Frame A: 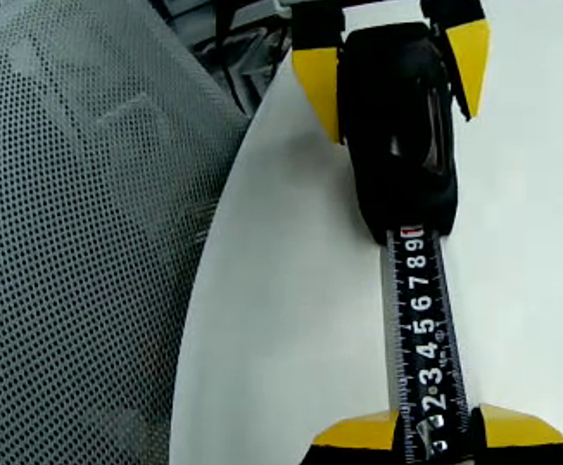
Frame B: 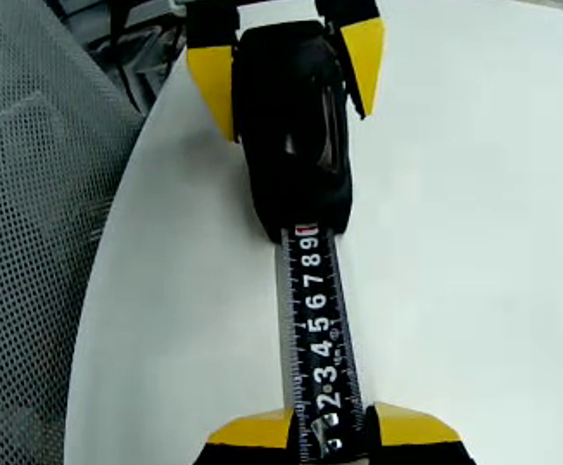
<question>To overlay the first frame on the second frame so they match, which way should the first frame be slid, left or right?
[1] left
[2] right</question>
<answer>[1]</answer>
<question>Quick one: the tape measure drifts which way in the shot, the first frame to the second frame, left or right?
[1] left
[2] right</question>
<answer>[1]</answer>
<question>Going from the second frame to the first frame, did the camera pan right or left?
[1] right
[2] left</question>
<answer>[2]</answer>
